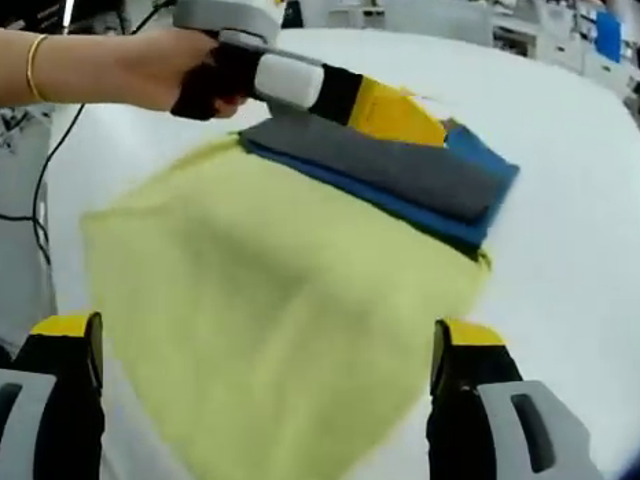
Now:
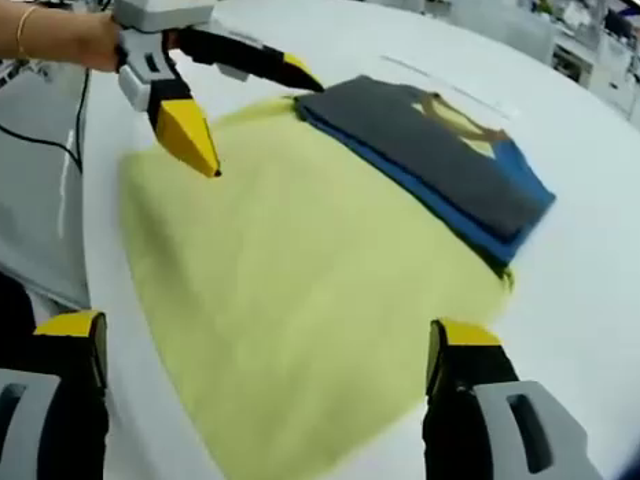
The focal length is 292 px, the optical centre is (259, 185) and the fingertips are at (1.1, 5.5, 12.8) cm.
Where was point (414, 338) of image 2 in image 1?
[395, 340]
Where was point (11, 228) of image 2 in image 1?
out of view
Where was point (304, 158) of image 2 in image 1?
[253, 188]
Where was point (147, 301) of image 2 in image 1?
[120, 346]
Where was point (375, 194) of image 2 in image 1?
[328, 208]
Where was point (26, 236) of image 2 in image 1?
[3, 303]
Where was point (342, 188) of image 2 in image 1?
[294, 209]
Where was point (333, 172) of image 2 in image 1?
[282, 196]
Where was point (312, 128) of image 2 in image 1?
[258, 158]
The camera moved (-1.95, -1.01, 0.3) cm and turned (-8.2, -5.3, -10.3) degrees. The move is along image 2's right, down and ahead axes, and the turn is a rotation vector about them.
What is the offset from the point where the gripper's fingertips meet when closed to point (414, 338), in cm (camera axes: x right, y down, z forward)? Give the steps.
Match in image 1: (395, 340)
Lens distortion: too large to triangulate
Depth ≈ 14.7 cm
Right of the camera ≈ 9.7 cm
Down from the camera ≈ 9.6 cm
Offset = (right, down, depth) − fingertips = (9.7, 9.6, 14.7) − (1.1, 5.5, 12.8) = (8.6, 4.1, 1.9) cm
Between the fingers? no
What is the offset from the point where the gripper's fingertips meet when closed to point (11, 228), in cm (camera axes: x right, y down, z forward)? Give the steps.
Match in image 1: out of view, so can't triangulate
Depth ≈ 19.3 cm
Right of the camera ≈ -22.7 cm
Down from the camera ≈ 3.9 cm
Offset = (right, down, depth) − fingertips = (-22.7, 3.9, 19.3) − (1.1, 5.5, 12.8) = (-23.8, -1.6, 6.5) cm
Between the fingers? no
